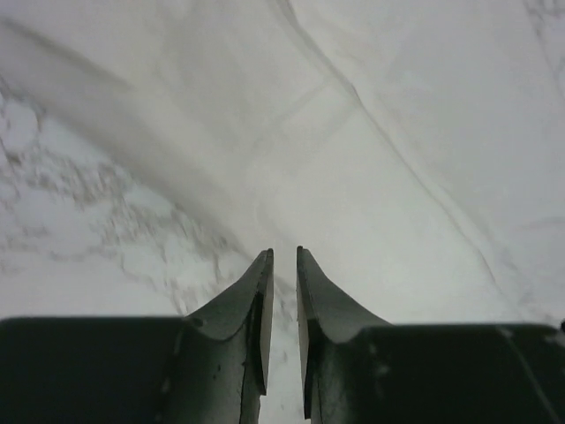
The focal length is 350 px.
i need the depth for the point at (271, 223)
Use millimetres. 215
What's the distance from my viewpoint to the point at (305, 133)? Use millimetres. 194
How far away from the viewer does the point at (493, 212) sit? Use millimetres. 258
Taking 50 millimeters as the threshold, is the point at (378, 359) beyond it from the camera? No.
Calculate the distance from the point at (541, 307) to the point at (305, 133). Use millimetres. 312
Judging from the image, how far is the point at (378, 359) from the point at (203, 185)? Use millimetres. 171
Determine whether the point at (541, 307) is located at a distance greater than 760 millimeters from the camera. No.
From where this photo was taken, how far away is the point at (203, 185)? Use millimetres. 192
